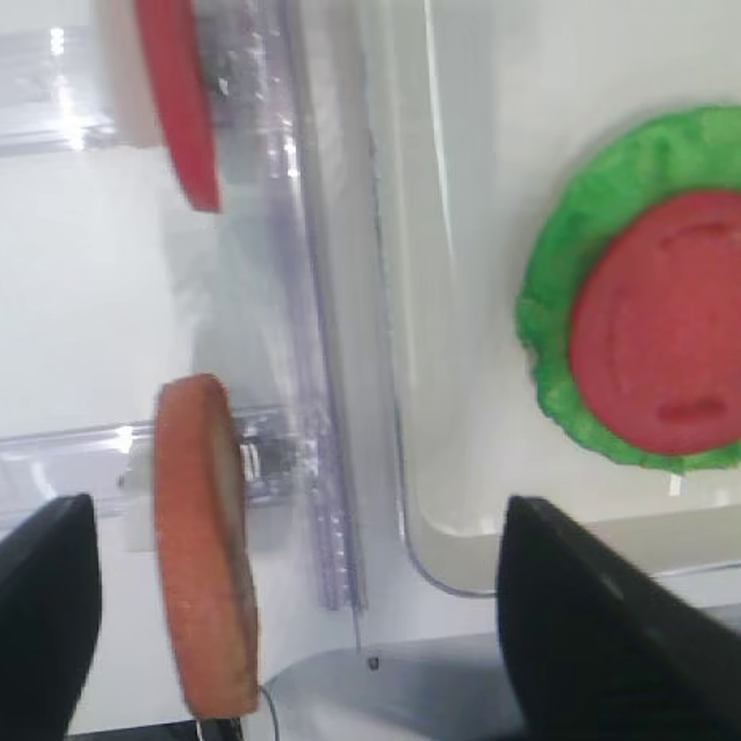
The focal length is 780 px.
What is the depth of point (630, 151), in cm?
23.6
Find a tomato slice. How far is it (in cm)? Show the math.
Position in the image: (686, 318)
Endpoints: (685, 194), (685, 453)
Apparent size = 453 − 194 = 259 px
Physical size ≈ 8.4 cm
Depth = focal length × physical size / apparent size = 780 × 8.4 / 259 = 25.3 cm
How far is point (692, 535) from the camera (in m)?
0.293
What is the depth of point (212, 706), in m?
0.196
